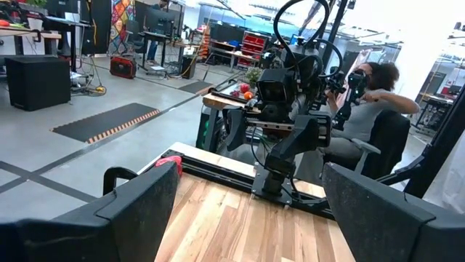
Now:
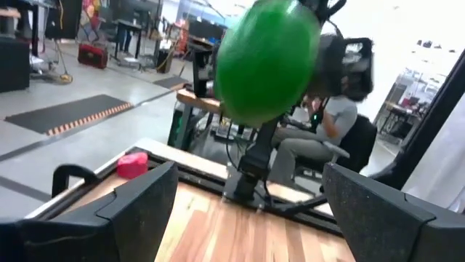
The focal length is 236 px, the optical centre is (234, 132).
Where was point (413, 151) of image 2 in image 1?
[440, 145]
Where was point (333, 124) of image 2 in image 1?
[361, 120]
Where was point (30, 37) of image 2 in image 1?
[69, 55]
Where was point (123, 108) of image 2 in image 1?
[152, 114]
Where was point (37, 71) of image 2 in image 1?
[76, 85]
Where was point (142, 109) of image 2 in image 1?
[170, 114]
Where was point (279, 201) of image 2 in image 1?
[306, 197]
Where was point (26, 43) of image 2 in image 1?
[66, 60]
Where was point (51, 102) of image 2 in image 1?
[90, 113]
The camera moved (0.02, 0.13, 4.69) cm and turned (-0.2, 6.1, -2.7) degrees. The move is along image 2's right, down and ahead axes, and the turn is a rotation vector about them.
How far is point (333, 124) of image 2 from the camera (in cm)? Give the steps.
In image 1: (361, 120)
Lens distortion: small
With the camera's turn undone = (361, 120) rotated by (0.2, -6.1, 2.7) degrees = (331, 125)
Disparity in x = 331 - 333 = -2 px, too small to triangulate
Estimated depth ≈ 176.3 cm
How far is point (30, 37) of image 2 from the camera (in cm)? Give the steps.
In image 1: (69, 55)
Lens distortion: small
With the camera's turn undone = (69, 55) rotated by (0.2, -6.1, 2.7) degrees = (33, 38)
Disparity in x = 33 - 30 = 3 px, too small to triangulate
Estimated depth ≈ 322.7 cm
